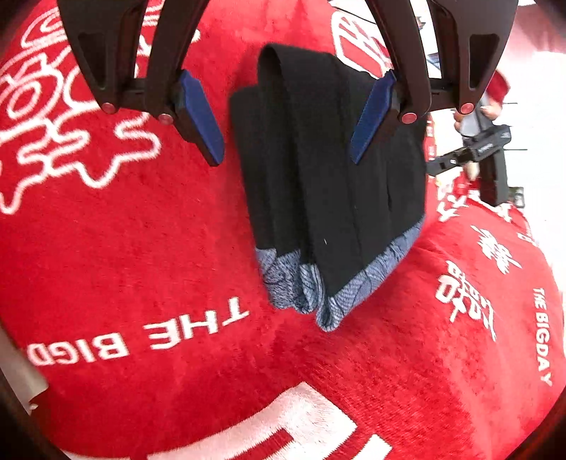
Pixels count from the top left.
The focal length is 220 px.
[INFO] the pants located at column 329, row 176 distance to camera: 12.9cm.
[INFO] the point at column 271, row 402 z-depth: 12.8cm.
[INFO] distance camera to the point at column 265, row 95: 11.0cm.
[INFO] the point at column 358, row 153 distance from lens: 9.9cm.
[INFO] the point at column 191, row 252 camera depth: 14.2cm.
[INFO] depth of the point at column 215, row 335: 16.1cm.
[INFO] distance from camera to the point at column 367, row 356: 16.7cm.
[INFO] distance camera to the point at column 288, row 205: 12.8cm.
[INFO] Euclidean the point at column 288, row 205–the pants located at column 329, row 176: 3.1cm.
